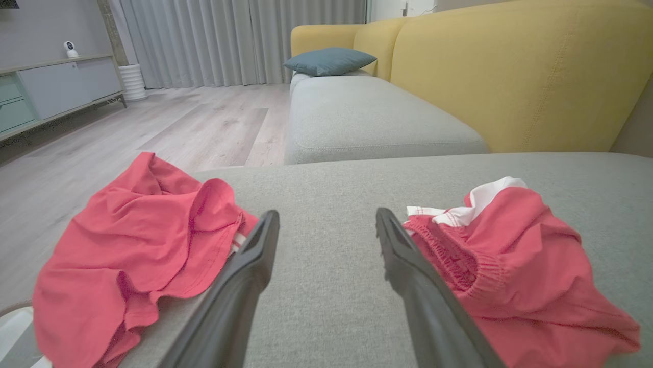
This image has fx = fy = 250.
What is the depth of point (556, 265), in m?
0.189
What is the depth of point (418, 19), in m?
1.234
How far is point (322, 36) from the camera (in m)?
2.501
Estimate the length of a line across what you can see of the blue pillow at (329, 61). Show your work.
True size ≈ 64.0 cm
Edge pixels: (284, 63), (376, 59)
Size in pixels = √((376 - 284)² + (63 - 59)²) = 92 px
